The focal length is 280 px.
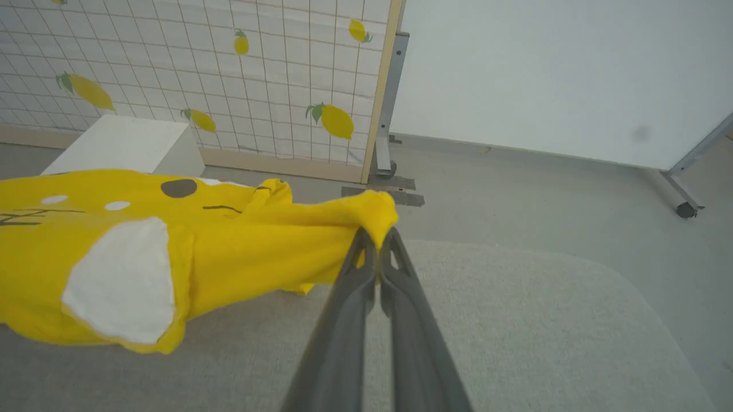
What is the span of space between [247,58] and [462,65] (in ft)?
1.874

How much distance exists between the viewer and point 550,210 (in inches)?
36.09

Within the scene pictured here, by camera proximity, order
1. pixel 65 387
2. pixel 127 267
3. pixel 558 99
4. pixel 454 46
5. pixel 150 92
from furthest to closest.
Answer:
pixel 558 99, pixel 454 46, pixel 150 92, pixel 65 387, pixel 127 267

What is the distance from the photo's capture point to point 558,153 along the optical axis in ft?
3.374

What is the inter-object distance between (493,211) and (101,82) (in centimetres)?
109.3

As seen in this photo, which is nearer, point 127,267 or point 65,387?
point 127,267

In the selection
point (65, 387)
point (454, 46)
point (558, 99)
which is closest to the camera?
point (65, 387)

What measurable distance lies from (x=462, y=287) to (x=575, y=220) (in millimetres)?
856

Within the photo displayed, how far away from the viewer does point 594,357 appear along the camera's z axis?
0.253 m

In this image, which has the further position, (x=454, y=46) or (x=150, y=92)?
(x=454, y=46)

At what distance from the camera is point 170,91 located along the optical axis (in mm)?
651

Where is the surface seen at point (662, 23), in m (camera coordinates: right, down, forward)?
(0.787, -0.483, 0.694)

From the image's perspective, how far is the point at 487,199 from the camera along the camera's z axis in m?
0.908

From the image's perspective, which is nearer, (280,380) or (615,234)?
(280,380)

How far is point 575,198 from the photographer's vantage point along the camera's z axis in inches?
38.44

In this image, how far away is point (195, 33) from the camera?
0.558m

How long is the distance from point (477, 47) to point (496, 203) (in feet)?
1.521

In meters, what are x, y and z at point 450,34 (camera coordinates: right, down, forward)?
(0.223, -0.452, 0.736)

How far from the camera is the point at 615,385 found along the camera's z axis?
23.9 cm

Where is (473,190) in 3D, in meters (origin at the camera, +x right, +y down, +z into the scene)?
(0.355, -0.048, 0.931)

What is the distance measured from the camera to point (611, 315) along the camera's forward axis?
29.2cm

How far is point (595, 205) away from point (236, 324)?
1.176 metres

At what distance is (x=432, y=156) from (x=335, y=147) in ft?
1.341
